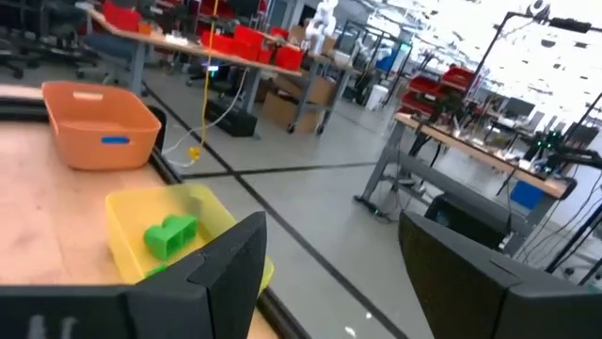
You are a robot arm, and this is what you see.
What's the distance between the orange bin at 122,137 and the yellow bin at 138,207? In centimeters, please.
15.3 cm
